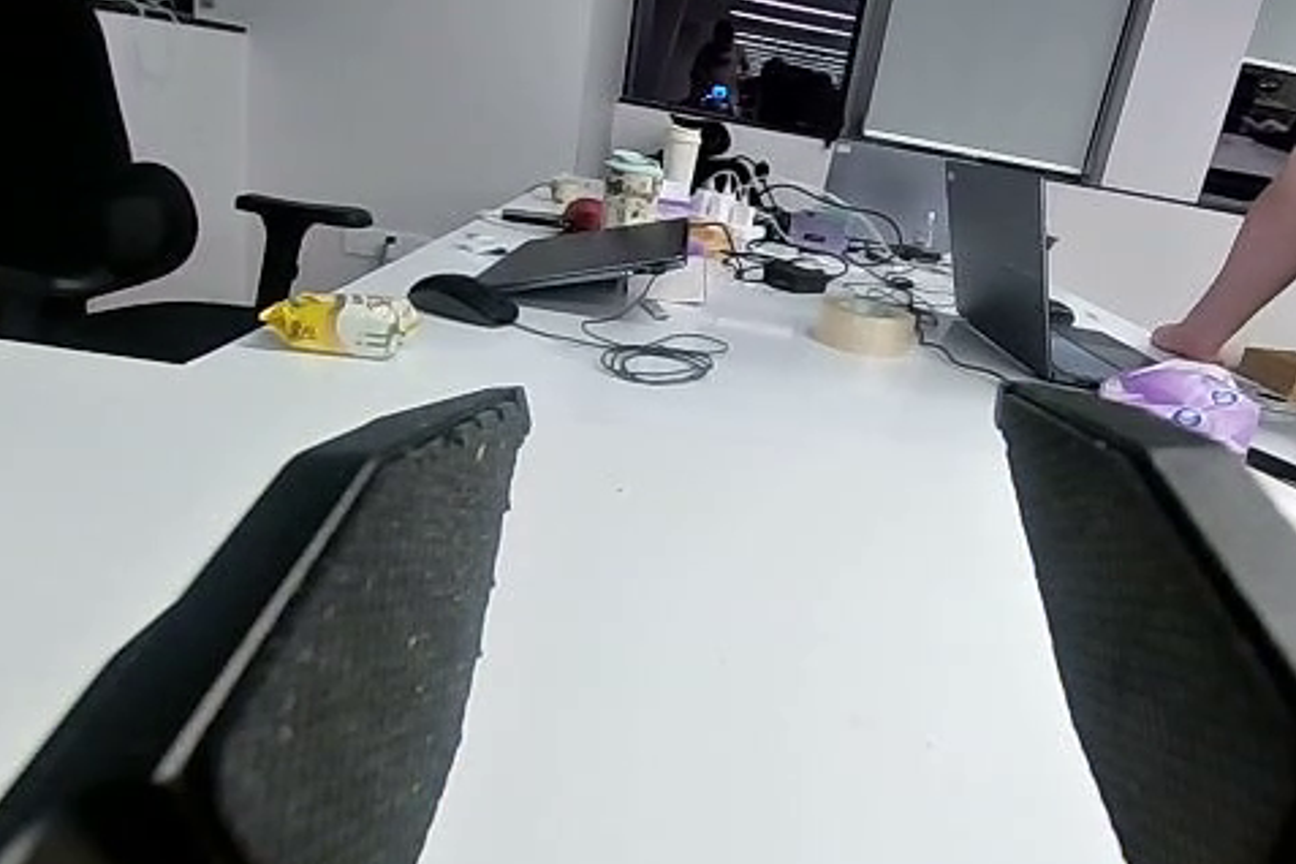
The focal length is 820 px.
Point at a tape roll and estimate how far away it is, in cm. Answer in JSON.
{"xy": [857, 324], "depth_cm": 91.4}
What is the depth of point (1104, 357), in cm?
107.3
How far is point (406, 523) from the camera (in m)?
0.072
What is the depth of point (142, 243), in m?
1.318
